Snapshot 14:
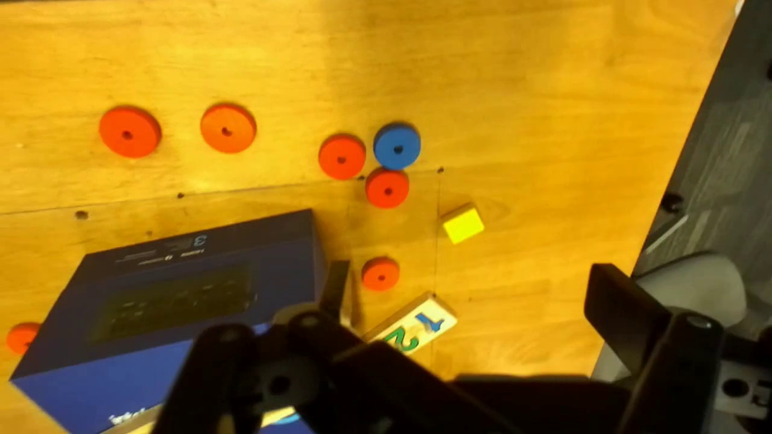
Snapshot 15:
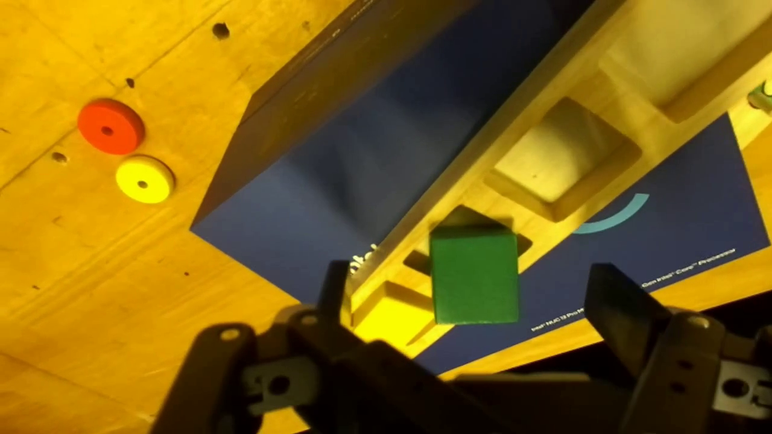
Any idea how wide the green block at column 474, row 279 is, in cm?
About 3.2 centimetres.
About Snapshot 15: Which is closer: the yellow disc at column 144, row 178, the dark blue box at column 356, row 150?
The dark blue box.
